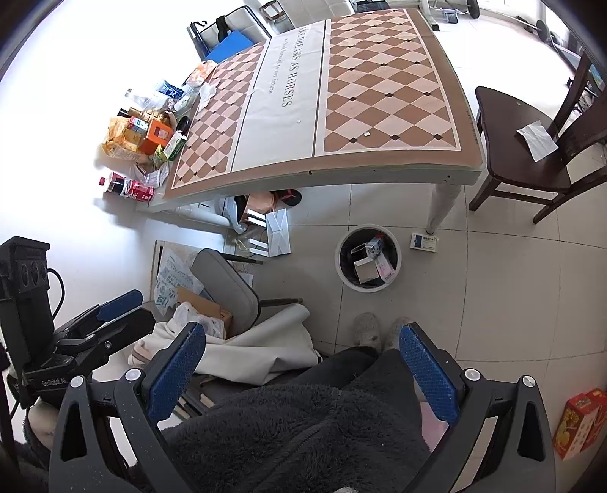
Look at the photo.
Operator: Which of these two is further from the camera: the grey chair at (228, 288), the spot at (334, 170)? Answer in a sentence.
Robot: Comparing the spot at (334, 170) and the grey chair at (228, 288), the more distant object is the grey chair at (228, 288).
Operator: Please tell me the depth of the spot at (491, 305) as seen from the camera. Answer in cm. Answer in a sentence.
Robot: The picture puts the spot at (491, 305) at a depth of 84.0 cm.
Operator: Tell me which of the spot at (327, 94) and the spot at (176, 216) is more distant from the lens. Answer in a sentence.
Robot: Of the spot at (327, 94) and the spot at (176, 216), the more remote from the camera is the spot at (176, 216).
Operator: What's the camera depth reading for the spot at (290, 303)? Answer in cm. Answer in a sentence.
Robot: From the viewpoint of this photo, the spot at (290, 303) is 119.4 cm away.
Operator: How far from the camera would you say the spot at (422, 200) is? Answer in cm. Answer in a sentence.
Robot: In this image, the depth of the spot at (422, 200) is roughly 106.1 cm.
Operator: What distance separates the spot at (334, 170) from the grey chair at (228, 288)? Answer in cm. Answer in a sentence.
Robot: The direct distance between the spot at (334, 170) and the grey chair at (228, 288) works out to 68.4 cm.
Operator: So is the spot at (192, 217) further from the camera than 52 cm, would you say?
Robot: Yep
